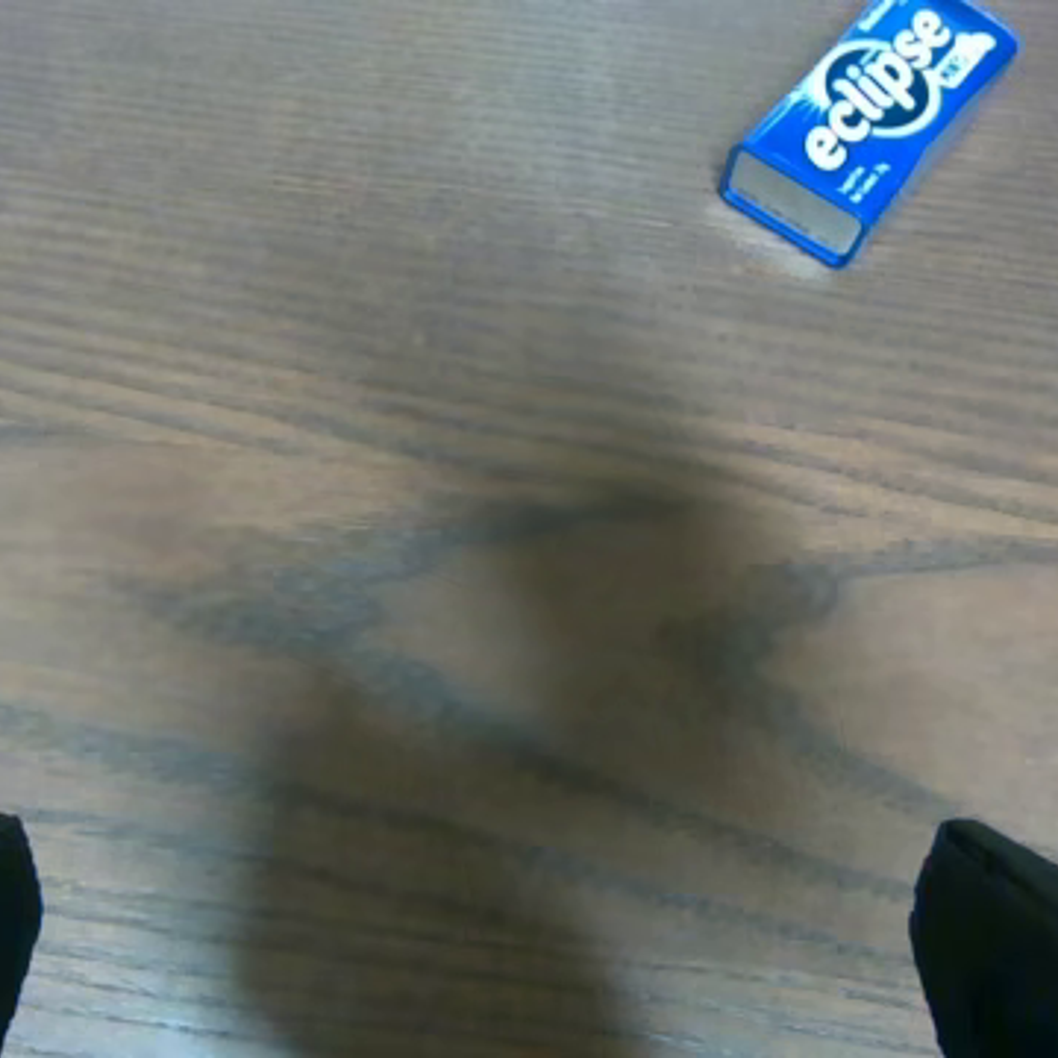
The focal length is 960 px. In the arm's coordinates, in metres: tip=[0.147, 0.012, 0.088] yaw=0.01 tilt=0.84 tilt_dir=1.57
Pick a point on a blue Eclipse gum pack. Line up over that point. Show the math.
Blue Eclipse gum pack: pixel (824, 163)
Spot straight below the gripper: (461, 891)
Offset right in the image: about 0.085 m
Offset up in the image: about 0.162 m
Image right, in the arm's axes = (cos(yaw), sin(yaw)) = (cos(0.01), sin(0.01)) = (1.000, 0.010)
Image up, in the arm's axes = (-sin(yaw), cos(yaw)) = (-0.010, 1.000)
Move = offset right * image right + offset up * image up = 0.085 * (1.000, 0.010) + 0.162 * (-0.010, 1.000) = (0.083, 0.163) m
Goal = tip + move = (0.147, 0.012) + (0.083, 0.163) = (0.230, 0.175) m
Distance to move = sqrt(0.083^2 + 0.163^2) = 0.183 m
Lined up already (within 0.02 m)? 0.183 >= 0.02, so no
